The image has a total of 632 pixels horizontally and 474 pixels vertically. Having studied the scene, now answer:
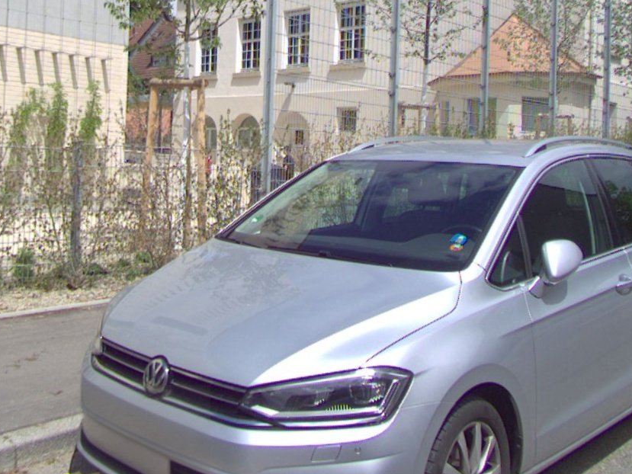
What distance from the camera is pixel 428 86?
27541 millimetres

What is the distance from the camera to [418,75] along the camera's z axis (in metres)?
28.4

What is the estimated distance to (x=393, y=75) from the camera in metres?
29.2

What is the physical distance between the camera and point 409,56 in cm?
2877

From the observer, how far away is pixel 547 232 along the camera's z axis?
4.47 meters

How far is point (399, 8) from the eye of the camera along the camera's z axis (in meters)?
28.8

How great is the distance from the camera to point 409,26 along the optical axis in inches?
1127
